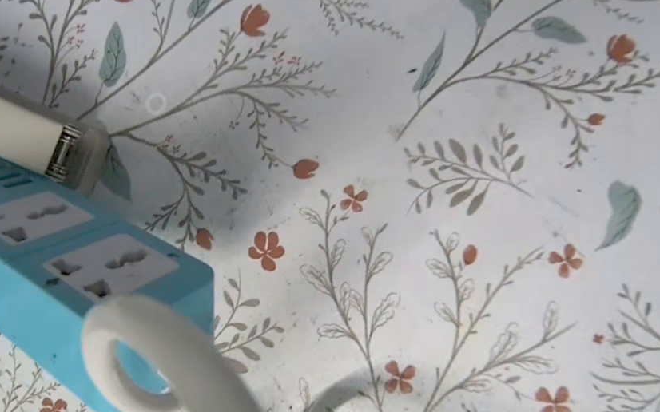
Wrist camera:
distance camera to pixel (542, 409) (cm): 21.9
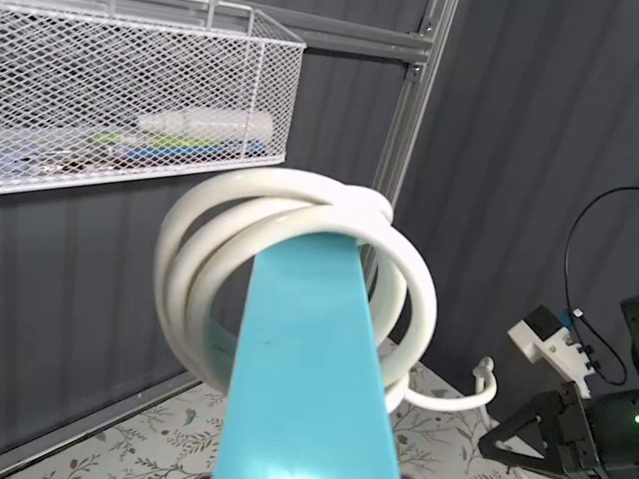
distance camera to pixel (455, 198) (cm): 80.6
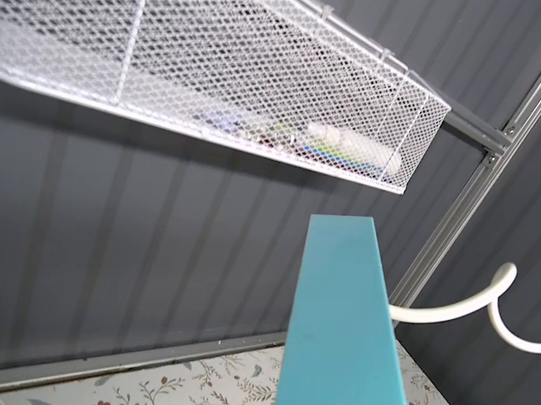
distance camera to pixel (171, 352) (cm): 57.4
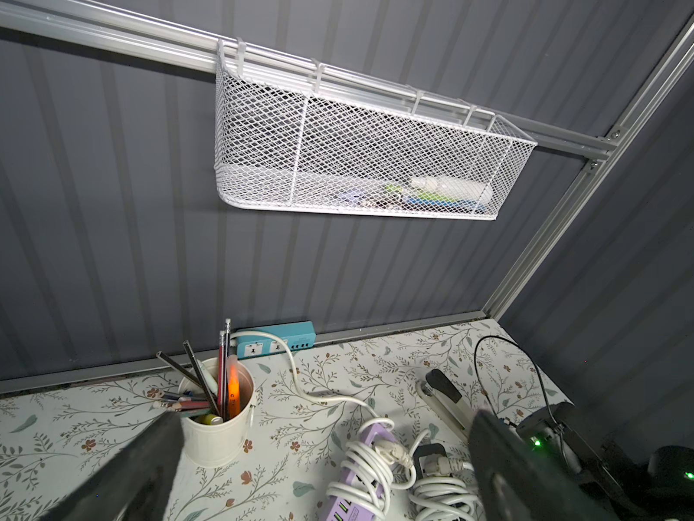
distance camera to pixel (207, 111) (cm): 32.9
